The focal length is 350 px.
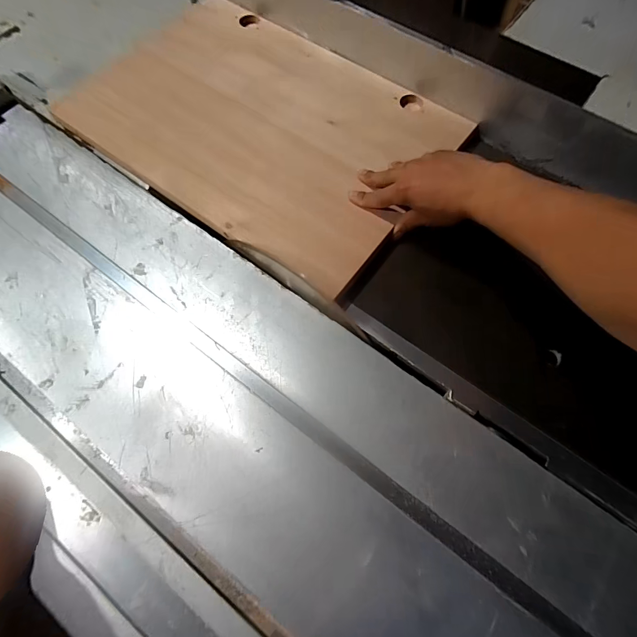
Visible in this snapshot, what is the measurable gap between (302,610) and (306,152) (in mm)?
528

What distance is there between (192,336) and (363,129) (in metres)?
0.368

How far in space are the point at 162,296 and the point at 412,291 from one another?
0.327 metres

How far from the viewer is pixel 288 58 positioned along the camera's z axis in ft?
1.897

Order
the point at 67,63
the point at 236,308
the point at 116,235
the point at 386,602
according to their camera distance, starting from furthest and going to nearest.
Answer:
the point at 67,63 → the point at 116,235 → the point at 236,308 → the point at 386,602

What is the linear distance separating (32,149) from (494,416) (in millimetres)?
734

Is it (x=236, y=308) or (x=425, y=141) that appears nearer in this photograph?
(x=236, y=308)

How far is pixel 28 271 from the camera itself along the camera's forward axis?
454 millimetres

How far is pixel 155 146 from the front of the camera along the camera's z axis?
504 millimetres

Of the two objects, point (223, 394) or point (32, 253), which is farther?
point (32, 253)

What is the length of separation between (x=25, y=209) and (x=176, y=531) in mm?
471

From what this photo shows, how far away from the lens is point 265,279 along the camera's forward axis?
44.4 centimetres

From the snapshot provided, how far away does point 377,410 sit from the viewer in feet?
1.264

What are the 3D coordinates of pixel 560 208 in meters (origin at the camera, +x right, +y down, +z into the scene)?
(0.184, -0.083, 0.264)

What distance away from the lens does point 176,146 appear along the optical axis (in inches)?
19.83

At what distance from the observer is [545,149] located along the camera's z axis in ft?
1.583

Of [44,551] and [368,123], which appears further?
[368,123]

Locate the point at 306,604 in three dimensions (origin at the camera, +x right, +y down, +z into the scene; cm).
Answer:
(-1.1, 26.6, 32.3)

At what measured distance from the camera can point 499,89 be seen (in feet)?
1.528

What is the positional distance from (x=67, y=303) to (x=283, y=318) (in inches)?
10.33

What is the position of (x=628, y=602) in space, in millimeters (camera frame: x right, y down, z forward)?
(287, 263, 312)

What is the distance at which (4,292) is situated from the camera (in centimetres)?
44.3

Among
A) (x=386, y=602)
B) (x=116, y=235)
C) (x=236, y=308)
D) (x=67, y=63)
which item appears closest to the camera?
(x=386, y=602)
